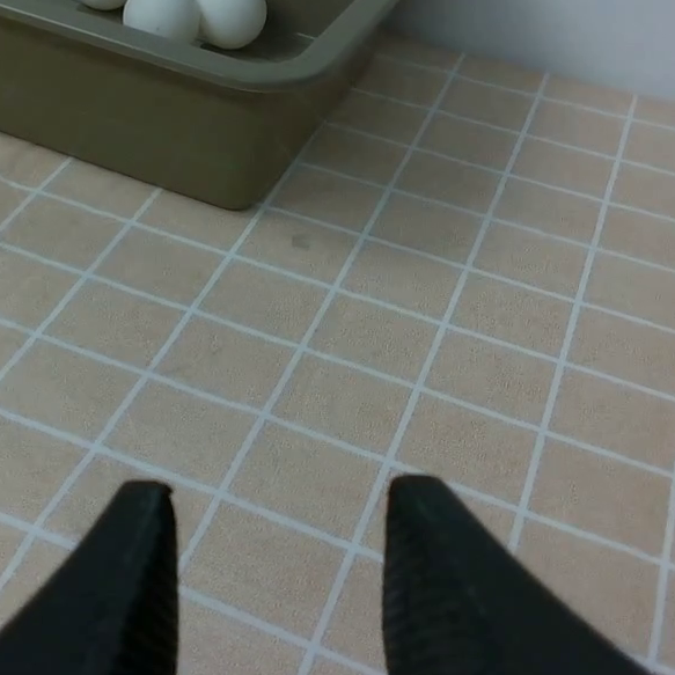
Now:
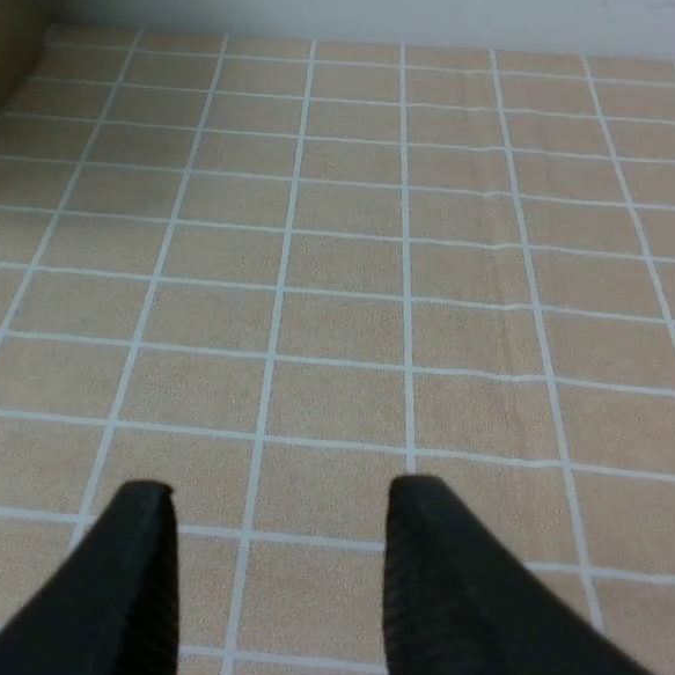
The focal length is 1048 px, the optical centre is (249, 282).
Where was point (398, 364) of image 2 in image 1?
[667, 470]
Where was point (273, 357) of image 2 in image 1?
[545, 432]
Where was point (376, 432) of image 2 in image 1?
[634, 535]
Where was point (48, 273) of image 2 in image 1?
[347, 298]
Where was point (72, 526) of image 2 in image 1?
[343, 551]
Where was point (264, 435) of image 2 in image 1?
[526, 510]
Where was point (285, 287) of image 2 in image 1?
[566, 362]
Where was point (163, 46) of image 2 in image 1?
[483, 76]
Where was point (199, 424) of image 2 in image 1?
[467, 483]
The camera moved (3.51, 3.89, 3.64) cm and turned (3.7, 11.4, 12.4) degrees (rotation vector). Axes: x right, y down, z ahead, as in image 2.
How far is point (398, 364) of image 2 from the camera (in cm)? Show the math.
Same point in image 1: (667, 470)
Lens distortion: small
With the camera's turn undone = (667, 470) rotated by (-3.7, -11.4, -12.4) degrees = (480, 459)
Shift in y = 459 - 364 = 95 px
Pixels from centre = 459 - 282 = 177 px
Depth = (focal length * move down - pixels from centre * move ahead) / shift = (1048 * 3.89 - 177 * 3.64) / 95 = (4076.72 - 644.28) / 95 = 3432.44 / 95 = 36.1 cm
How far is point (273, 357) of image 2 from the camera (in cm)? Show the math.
Same point in image 1: (545, 432)
Lens distortion: small
With the camera's turn undone = (545, 432) rotated by (-3.7, -11.4, -12.4) degrees = (364, 451)
Shift in y = 451 - 357 = 94 px
Pixels from centre = 451 - 282 = 169 px
Depth = (focal length * move down - pixels from centre * move ahead) / shift = (1048 * 3.89 - 169 * 3.64) / 94 = (4076.72 - 615.16) / 94 = 3461.56 / 94 = 36.8 cm
